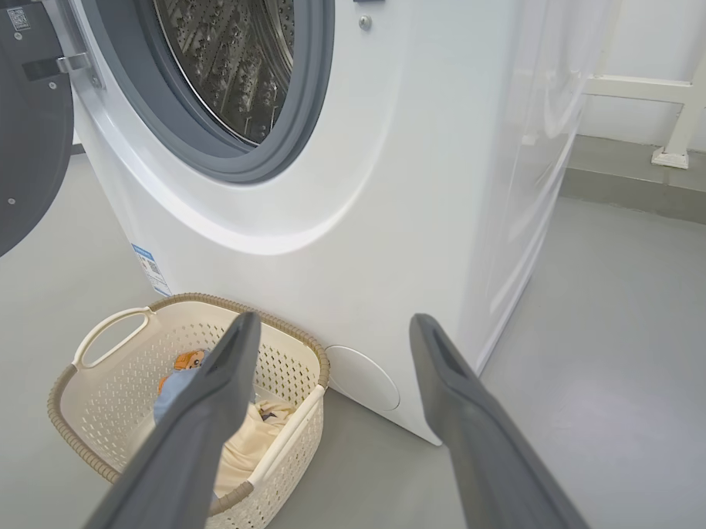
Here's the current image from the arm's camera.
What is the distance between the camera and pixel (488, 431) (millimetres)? 71 millimetres
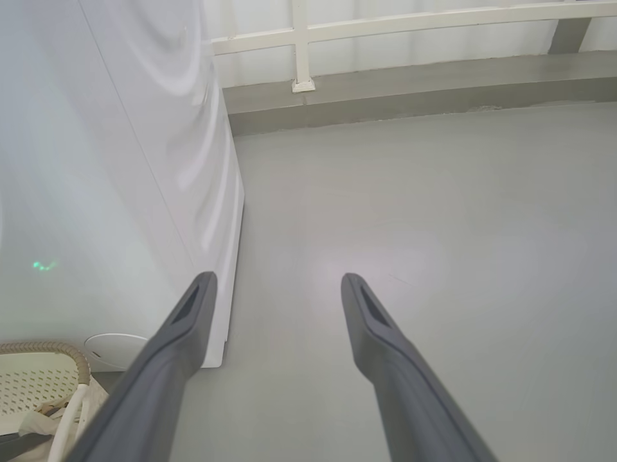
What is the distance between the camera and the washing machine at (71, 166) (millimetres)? 199 millimetres
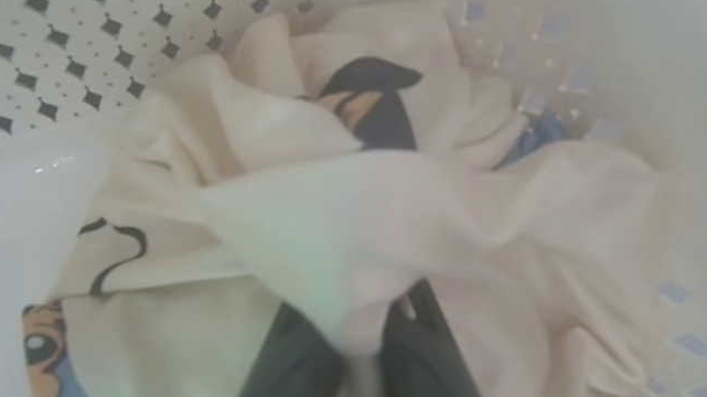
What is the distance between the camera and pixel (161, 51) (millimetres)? 148 millimetres
